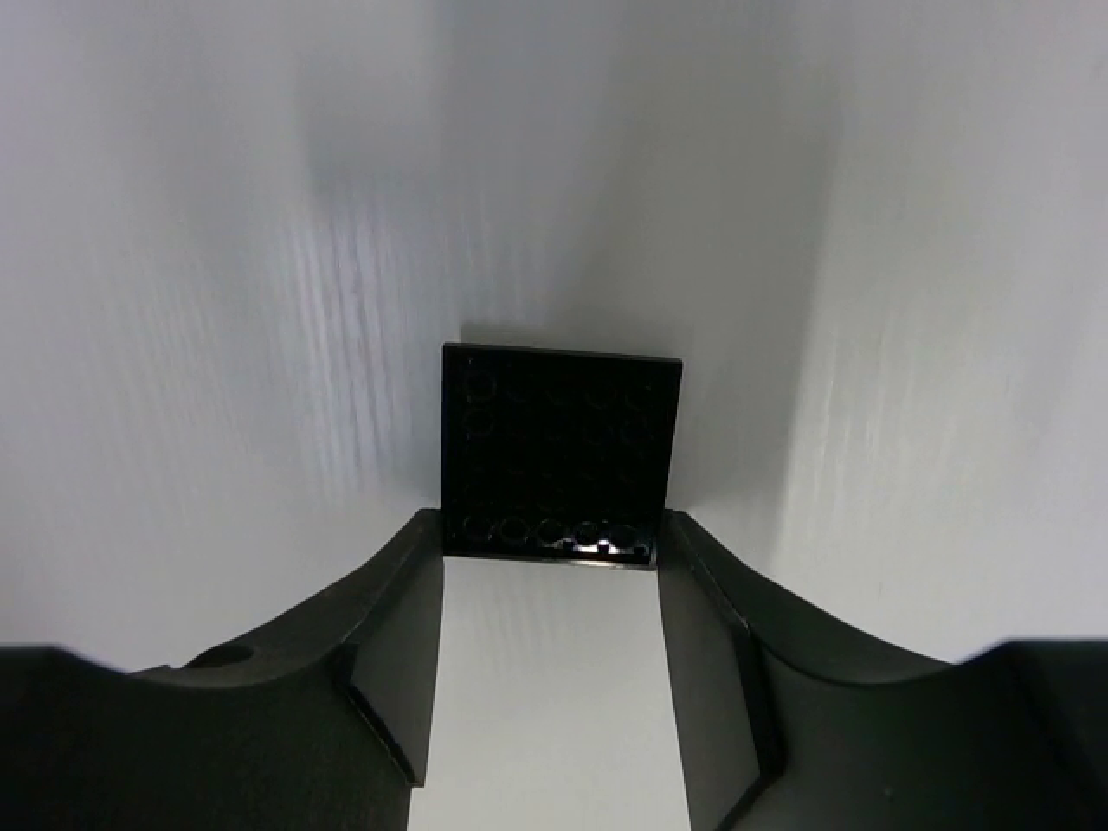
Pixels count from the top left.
To grasp the square black lego plate, the gripper must open about 1.9 inches.
From where the picture was taken, the square black lego plate is about 5.6 inches away.
